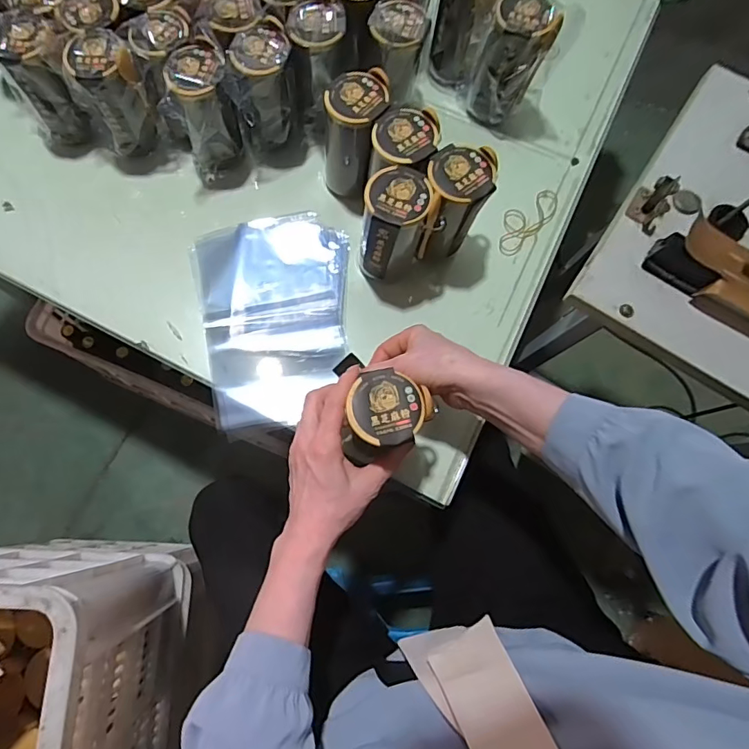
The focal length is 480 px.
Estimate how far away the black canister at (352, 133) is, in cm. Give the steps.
Endpoints: (357, 70), (357, 198)
Actual size ≈ 15.0 cm
Size in the image = 198 − 70 = 128 px
Depth = focal length × actual size / size in the image = 480 × 15.0 / 128 = 56.2 cm
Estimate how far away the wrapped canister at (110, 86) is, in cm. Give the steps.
Endpoints: (82, 32), (144, 156)
Actual size ≈ 16.8 cm
Size in the image = √((144 − 82)² + (156 − 32)²) = 139 px
Depth = focal length × actual size / size in the image = 480 × 16.8 / 139 = 58.0 cm
